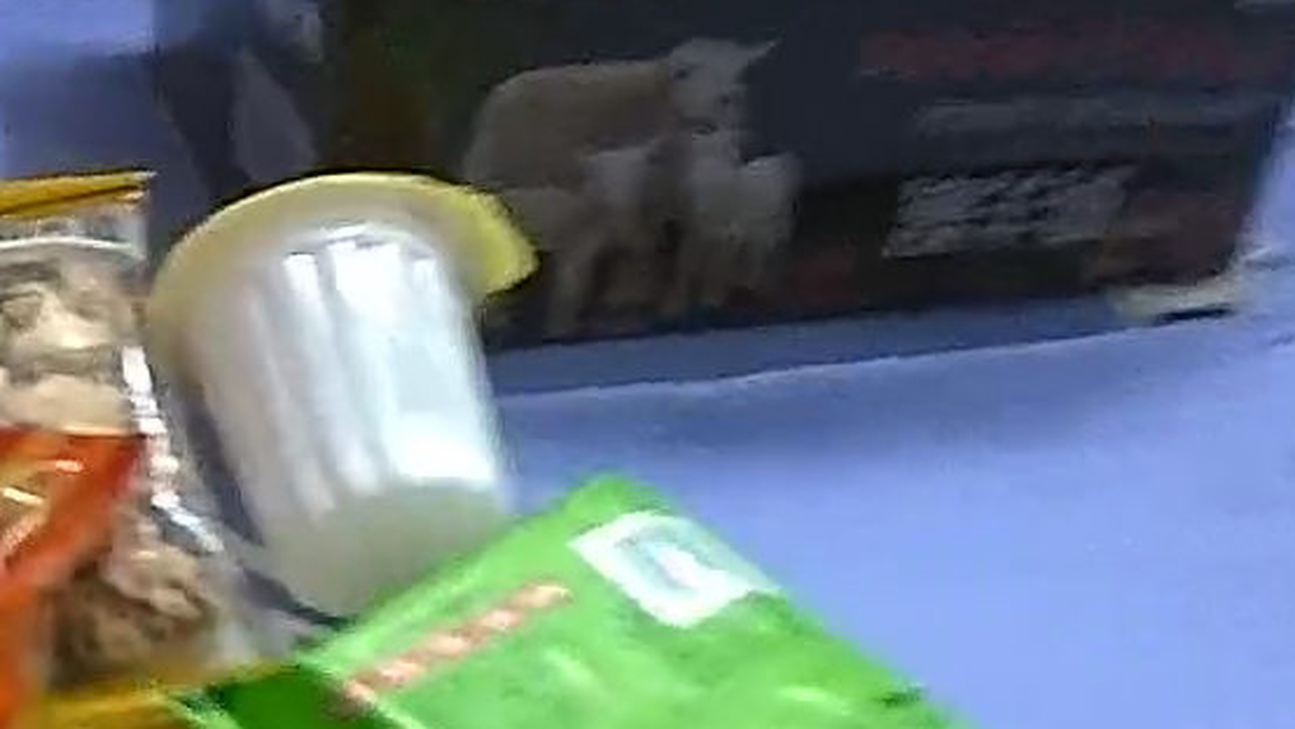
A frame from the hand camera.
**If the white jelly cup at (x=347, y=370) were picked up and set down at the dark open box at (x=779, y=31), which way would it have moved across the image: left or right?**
right

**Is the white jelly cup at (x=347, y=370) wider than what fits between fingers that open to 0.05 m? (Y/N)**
N

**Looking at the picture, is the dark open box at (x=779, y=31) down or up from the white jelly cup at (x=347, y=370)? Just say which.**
up

